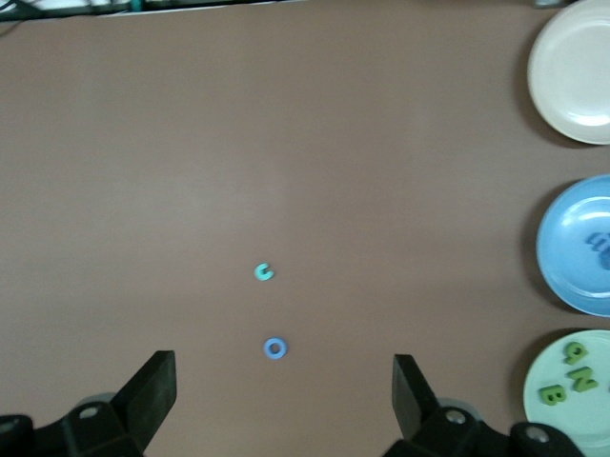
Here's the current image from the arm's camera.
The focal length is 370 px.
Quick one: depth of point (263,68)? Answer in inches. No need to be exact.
22 inches

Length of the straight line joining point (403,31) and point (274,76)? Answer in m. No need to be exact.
0.20 metres

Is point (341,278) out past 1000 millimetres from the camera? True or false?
False

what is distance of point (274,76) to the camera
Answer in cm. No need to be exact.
55 centimetres

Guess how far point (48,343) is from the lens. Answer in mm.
605 millimetres

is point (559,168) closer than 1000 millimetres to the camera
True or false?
True

